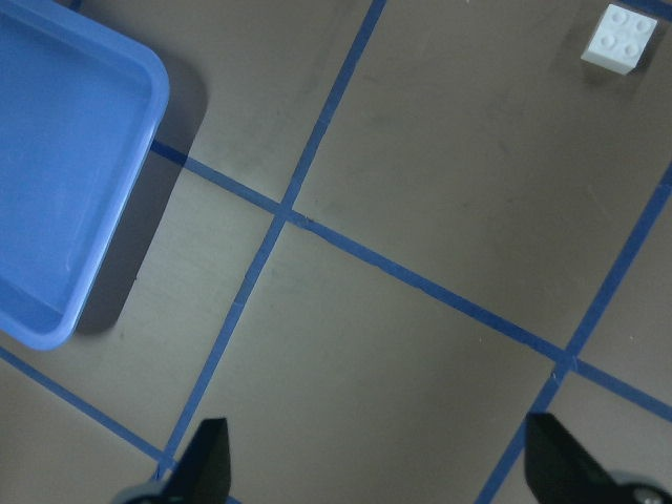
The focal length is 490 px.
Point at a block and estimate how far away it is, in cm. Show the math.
Pixel: (622, 36)
Opposite edges: (596, 28), (642, 51)
Size in the image = sqrt((642 - 596)**2 + (51 - 28)**2) = 51 px
Actual size ~ 3.2 cm
Distance from the camera = focal length * actual size / size in the image = 490 * 3.2 / 51 = 30.7 cm
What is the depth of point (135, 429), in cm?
43.1
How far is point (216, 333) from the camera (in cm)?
40.9
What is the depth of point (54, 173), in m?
0.43
